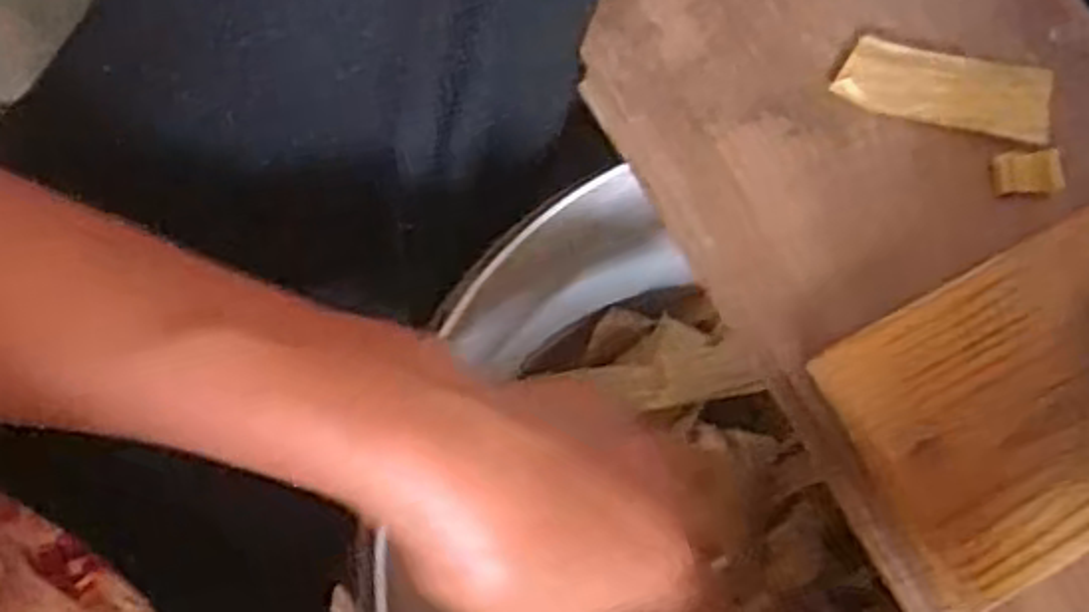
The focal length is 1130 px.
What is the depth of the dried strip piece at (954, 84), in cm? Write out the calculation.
Opposite edges: (839, 68), (1051, 109)
Real size ≈ 7.4 cm
Size in pixels = √((1051 − 839)² + (109 − 68)²) = 216 px
Depth = focal length × real size ÷ size in pixels = 1130 × 7.4 ÷ 216 = 38.7 cm
